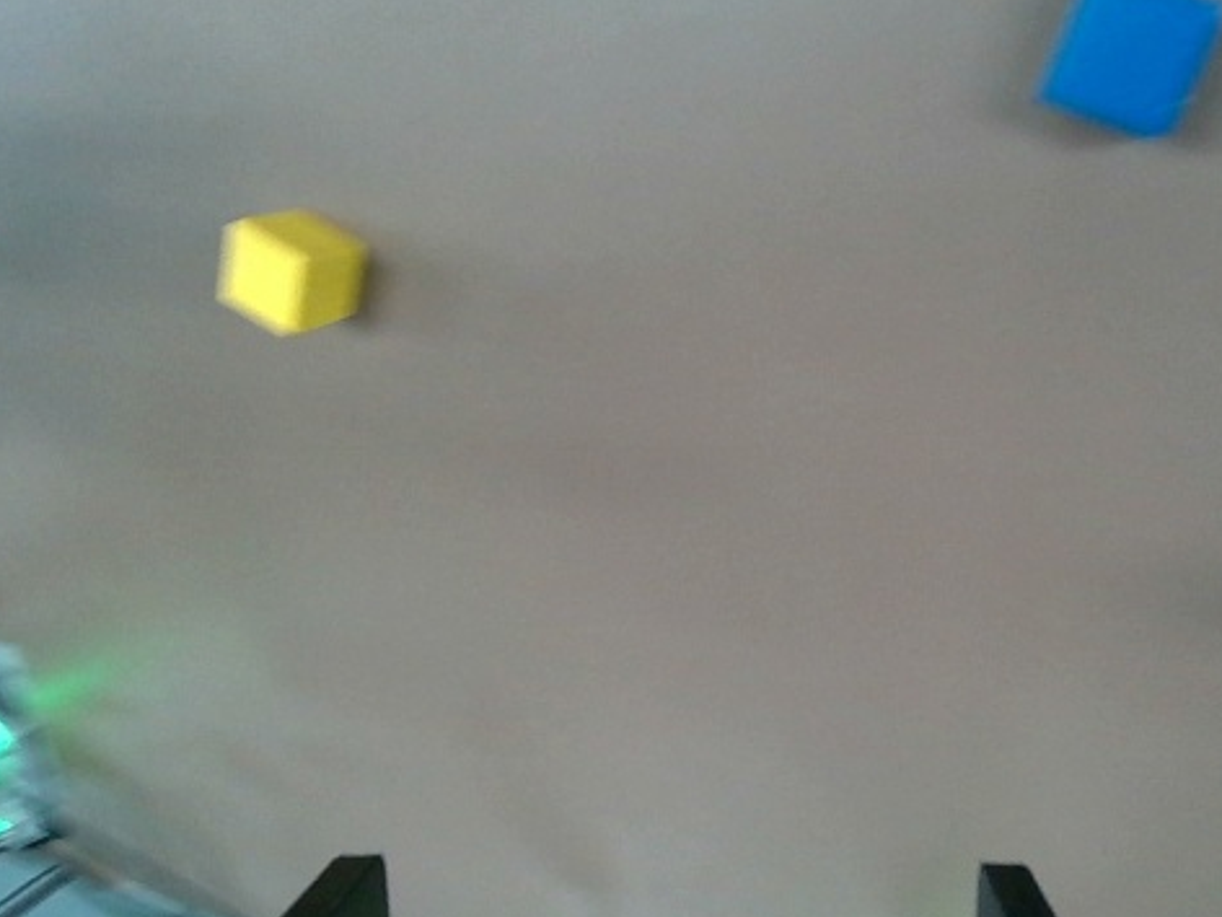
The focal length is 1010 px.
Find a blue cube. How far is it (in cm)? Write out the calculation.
Pixel: (1143, 32)
Opposite edges: (1066, 26), (1200, 74)
Apparent size = sqrt((1200 - 1066)^2 + (74 - 26)^2) = 142 px
Real size: about 5.3 cm
Distance = focal length * real size / apparent size = 1010 * 5.3 / 142 = 37.7 cm
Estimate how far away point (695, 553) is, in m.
0.591
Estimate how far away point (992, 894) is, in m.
0.137
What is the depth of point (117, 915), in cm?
101.9
